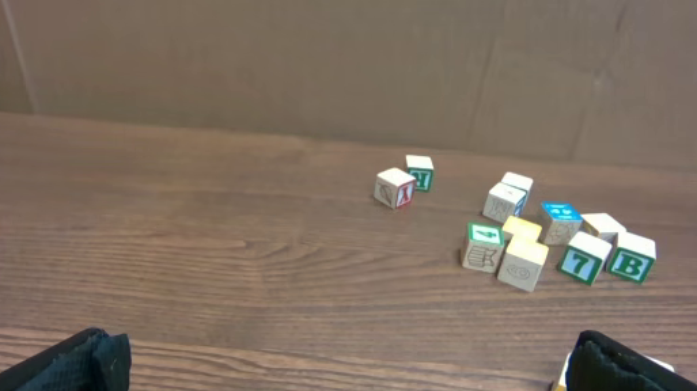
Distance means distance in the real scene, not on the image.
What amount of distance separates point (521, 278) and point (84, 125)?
0.57 meters

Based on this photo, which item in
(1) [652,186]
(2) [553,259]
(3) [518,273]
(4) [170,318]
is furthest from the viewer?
(1) [652,186]

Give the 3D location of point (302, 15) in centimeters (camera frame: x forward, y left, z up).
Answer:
(55.1, 5.8, 22.5)

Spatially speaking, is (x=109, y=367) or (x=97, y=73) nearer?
(x=109, y=367)

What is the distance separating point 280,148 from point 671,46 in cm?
50.1

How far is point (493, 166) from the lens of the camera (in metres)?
0.59

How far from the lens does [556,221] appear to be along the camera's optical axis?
0.42 metres

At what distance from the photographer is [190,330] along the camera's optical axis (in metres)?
0.30

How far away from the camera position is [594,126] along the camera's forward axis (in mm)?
605

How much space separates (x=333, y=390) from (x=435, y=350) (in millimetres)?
80

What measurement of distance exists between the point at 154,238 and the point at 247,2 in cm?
32.4

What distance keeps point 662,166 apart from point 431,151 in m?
0.33

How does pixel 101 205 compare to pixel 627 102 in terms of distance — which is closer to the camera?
pixel 101 205

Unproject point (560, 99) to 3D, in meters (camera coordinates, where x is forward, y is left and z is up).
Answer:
(0.589, -0.278, 0.126)

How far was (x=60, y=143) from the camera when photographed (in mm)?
538

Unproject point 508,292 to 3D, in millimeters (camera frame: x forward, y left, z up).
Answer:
(373, -134, -81)

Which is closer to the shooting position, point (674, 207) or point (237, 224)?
point (237, 224)

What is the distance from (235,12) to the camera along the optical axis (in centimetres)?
55.3

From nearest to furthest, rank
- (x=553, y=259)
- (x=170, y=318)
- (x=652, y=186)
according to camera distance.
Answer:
(x=170, y=318) → (x=553, y=259) → (x=652, y=186)

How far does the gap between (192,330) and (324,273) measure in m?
0.12

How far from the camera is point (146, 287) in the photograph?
0.34 m

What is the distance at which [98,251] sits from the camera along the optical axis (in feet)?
1.20

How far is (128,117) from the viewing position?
2.077 ft
